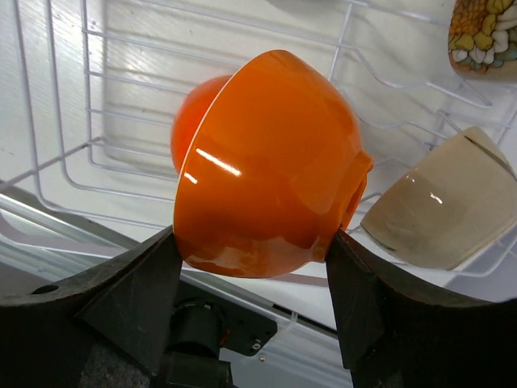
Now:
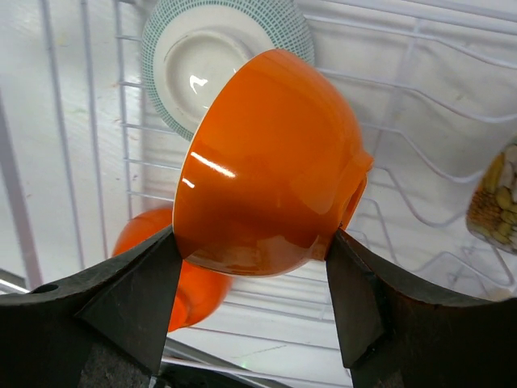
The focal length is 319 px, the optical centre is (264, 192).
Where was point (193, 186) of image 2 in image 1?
moved
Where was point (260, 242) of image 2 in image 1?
moved
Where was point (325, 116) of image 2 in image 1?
moved
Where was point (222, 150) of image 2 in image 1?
moved
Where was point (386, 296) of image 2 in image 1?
on the gripper
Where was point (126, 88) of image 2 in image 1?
out of view
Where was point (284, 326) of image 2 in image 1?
hidden
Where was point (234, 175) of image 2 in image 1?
moved
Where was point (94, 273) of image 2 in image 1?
on the gripper
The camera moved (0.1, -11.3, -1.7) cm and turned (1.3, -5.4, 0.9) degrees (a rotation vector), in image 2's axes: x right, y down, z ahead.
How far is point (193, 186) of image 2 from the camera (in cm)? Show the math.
Same point in image 1: it moved, so can't triangulate
Estimated depth: about 11.3 cm
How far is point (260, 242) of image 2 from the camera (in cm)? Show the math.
Same point in image 1: it moved, so can't triangulate
Estimated depth: about 12.2 cm
